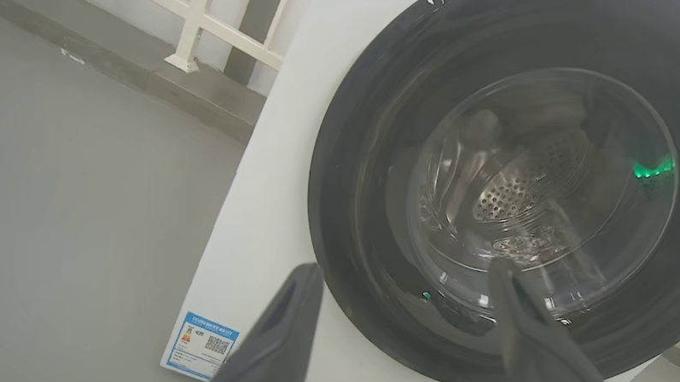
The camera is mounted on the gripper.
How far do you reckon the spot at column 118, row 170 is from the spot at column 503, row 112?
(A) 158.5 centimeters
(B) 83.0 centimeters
(B) 83.0 centimeters

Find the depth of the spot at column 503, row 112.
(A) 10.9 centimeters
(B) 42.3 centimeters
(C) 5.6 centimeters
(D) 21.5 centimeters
(B) 42.3 centimeters

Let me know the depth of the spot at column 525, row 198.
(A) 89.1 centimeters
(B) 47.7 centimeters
(B) 47.7 centimeters

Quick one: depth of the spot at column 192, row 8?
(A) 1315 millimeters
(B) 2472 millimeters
(A) 1315 millimeters

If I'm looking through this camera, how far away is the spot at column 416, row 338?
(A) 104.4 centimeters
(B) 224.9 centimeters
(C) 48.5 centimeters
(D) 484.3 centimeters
(C) 48.5 centimeters

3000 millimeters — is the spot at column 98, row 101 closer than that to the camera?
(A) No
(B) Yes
(B) Yes

